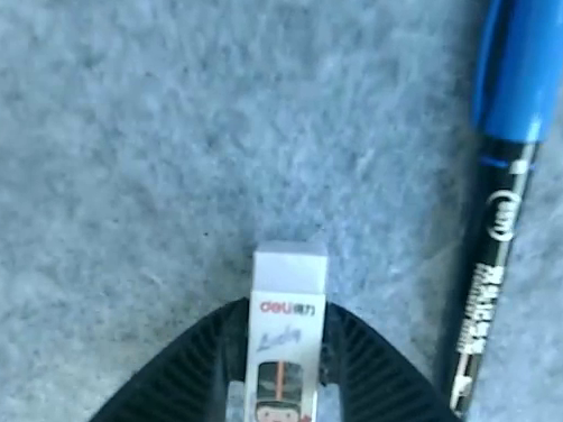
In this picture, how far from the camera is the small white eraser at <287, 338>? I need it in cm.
10.8 centimeters
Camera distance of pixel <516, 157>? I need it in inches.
3.9 inches
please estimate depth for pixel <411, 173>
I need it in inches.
4.4 inches
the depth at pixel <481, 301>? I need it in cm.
11.2 centimeters
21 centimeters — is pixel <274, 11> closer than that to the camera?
yes
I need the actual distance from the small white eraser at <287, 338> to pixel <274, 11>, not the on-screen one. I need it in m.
0.067 meters
